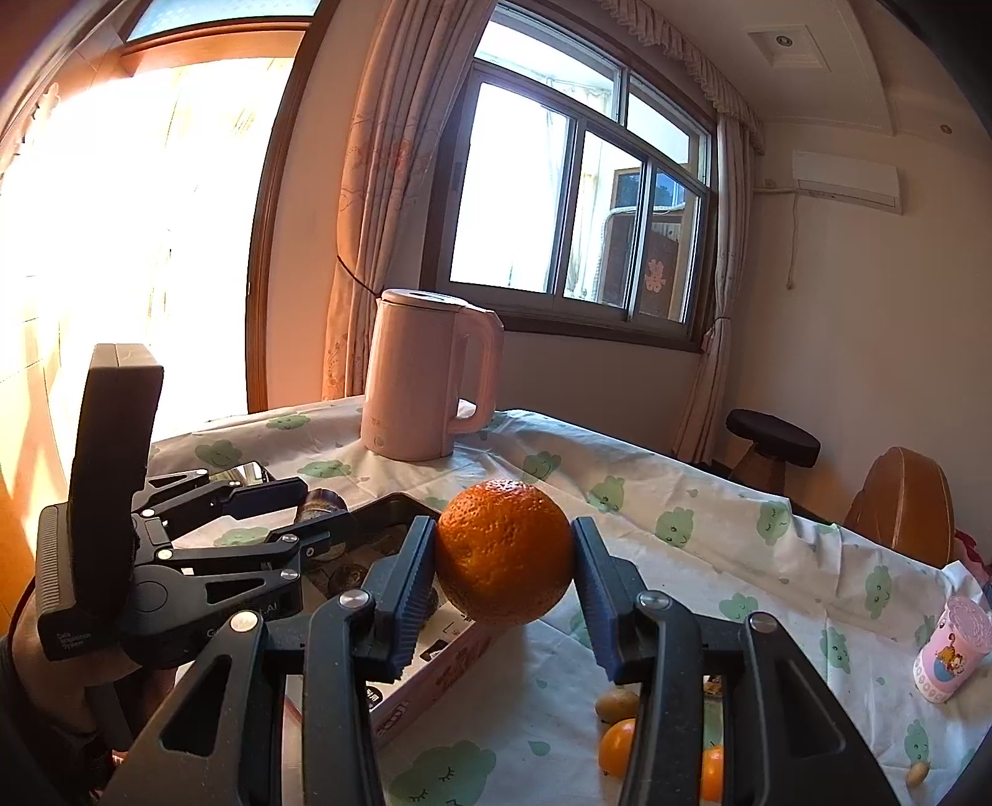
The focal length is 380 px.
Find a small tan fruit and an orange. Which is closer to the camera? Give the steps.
Small tan fruit: pixel (618, 704), depth ≈ 18.2 cm
Orange: pixel (504, 558), depth ≈ 9.7 cm
Depths: 9.7 < 18.2
Closer: orange
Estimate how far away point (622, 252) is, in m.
1.73
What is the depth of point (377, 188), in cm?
86.1
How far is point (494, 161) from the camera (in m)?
1.19
